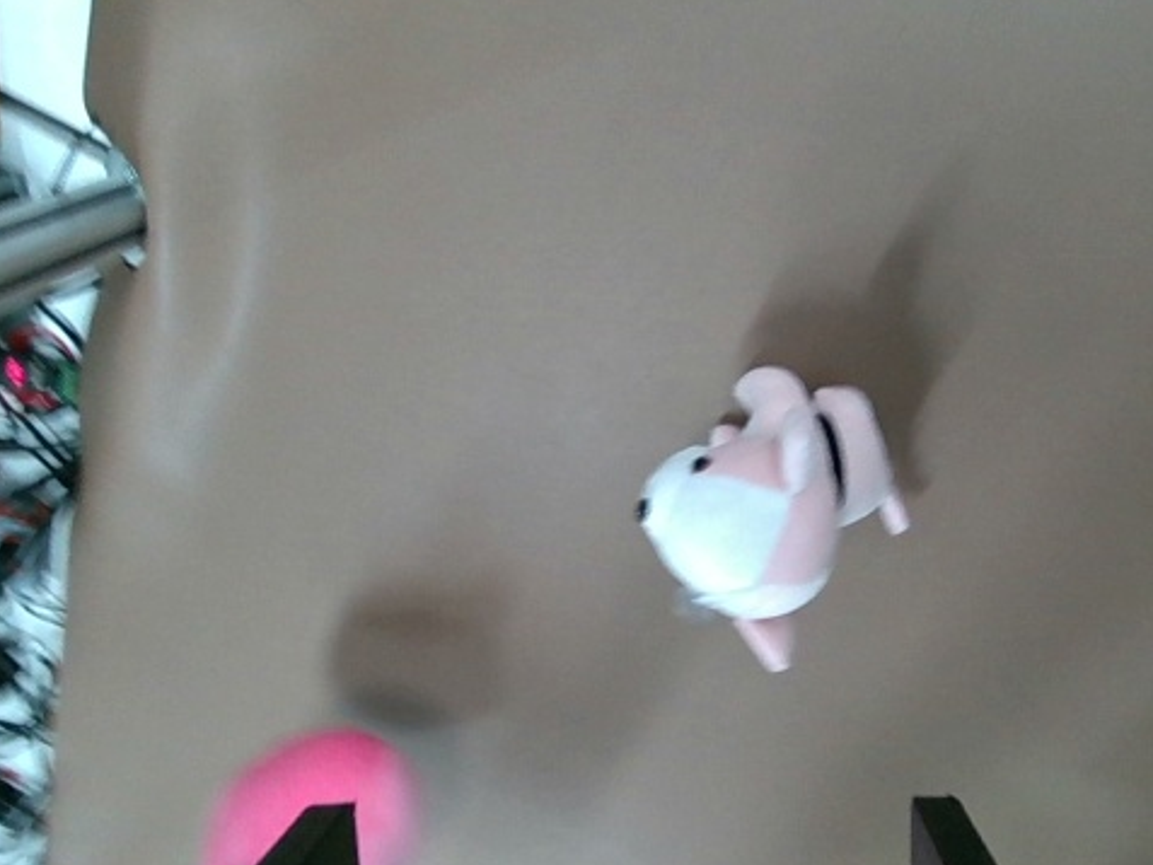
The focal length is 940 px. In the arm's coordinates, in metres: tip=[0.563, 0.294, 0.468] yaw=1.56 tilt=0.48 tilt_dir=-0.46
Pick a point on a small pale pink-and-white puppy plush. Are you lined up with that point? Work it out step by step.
Small pale pink-and-white puppy plush: pixel (743, 515)
Where the gripper would land: (840, 176)
Offset right in the picture ≈ -0.031 m
Offset up in the picture ≈ -0.146 m
Picture right, in the arm's axes = (cos(yaw), sin(yaw)) = (cos(1.56), sin(1.56)) = (0.011, 1.000)
Picture up, in the arm's axes = (-sin(yaw), cos(yaw)) = (-1.000, 0.011)
Move = offset right · picture right + offset up · picture up = -0.031 · (0.011, 1.000) + (-0.146) · (-1.000, 0.011) = (0.146, -0.033) m
New position = tip + move = (0.563, 0.294) + (0.146, -0.033) = (0.709, 0.261) m
Distance to move = √(0.146² + (-0.033)²) = 0.150 m
Lined up (within 0.02 m)? 0.150 ≥ 0.02, so no
